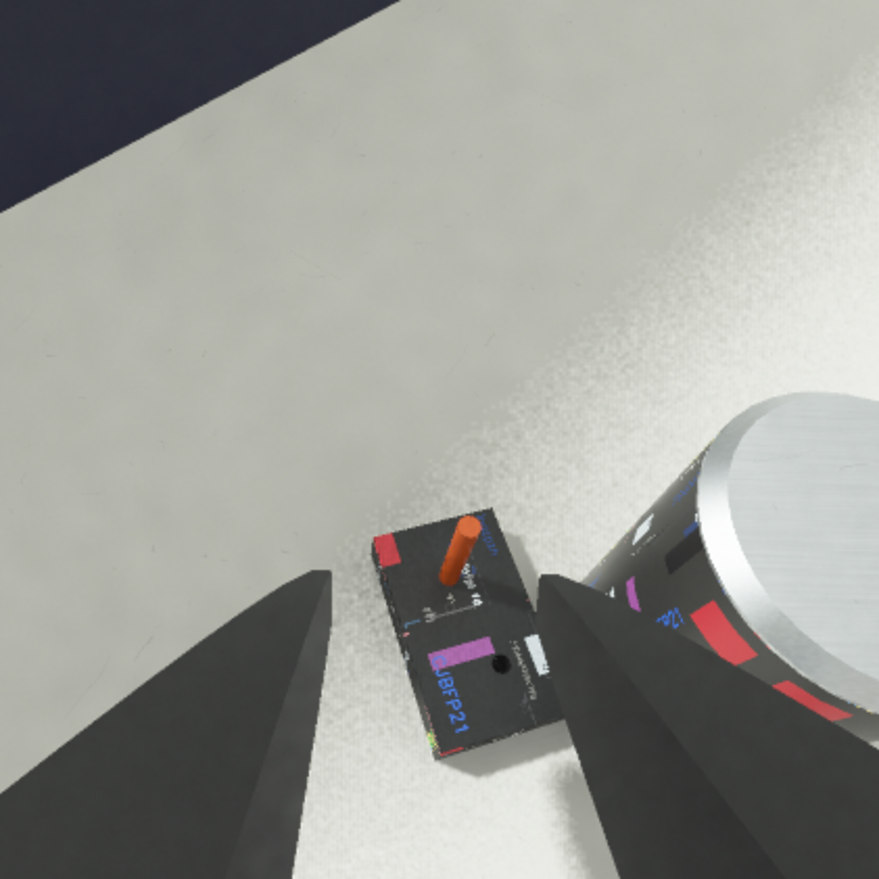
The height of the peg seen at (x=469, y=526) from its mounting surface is 4.0 centimeters.
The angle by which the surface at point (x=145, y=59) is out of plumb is 0°.
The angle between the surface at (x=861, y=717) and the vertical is 1°.
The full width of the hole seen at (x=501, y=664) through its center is 0.6 centimeters.
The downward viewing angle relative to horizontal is 57°.
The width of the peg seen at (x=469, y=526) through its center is 0.7 centimeters.
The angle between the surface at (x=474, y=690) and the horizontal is 0°.
